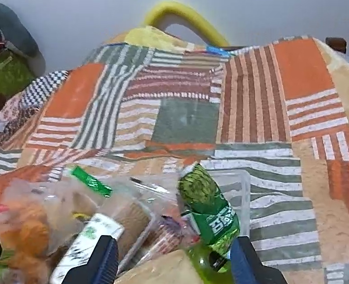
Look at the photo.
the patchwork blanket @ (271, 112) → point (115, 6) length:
125.5 centimetres
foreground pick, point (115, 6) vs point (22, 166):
point (22, 166)
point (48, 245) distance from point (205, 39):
144.0 centimetres
